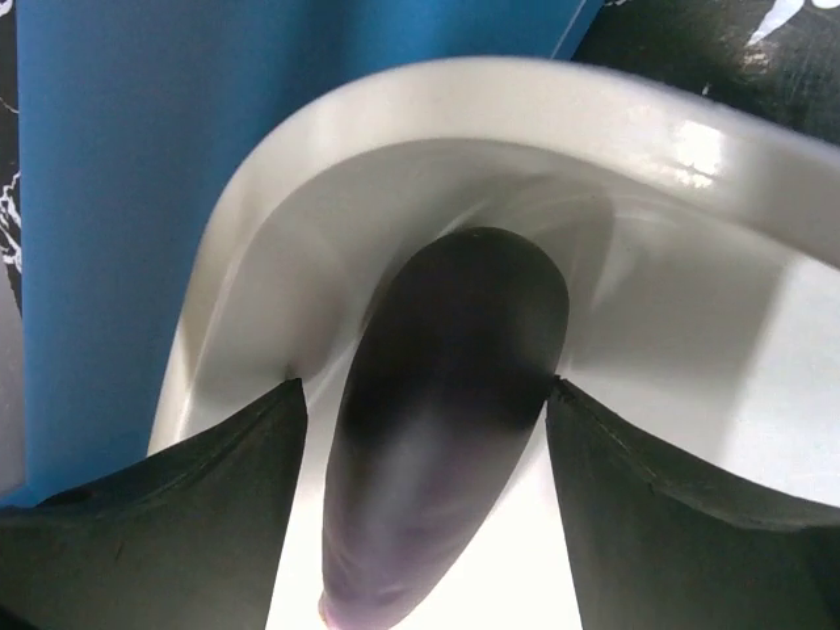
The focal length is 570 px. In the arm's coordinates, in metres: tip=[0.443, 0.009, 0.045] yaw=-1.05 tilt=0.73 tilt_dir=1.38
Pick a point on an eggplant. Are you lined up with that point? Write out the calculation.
Eggplant: pixel (461, 347)
Spot straight below the gripper: (425, 393)
Error right in the image ≈ 0.017 m
Error up in the image ≈ 0.023 m
Image right, in the arm's axes = (cos(yaw), sin(yaw)) = (cos(-1.05), sin(-1.05)) = (0.498, -0.867)
Image up, in the arm's axes = (-sin(yaw), cos(yaw)) = (0.867, 0.498)
Move = error right · image right + error up · image up = 0.017 · (0.498, -0.867) + 0.023 · (0.867, 0.498) = (0.028, -0.003) m
Target = tip + move = (0.443, 0.009) + (0.028, -0.003) = (0.471, 0.006) m
Length of the move = √(0.028² + (-0.003)²) = 0.028 m
Lined up (within 0.02 m)? 0.028 ≥ 0.02, so no
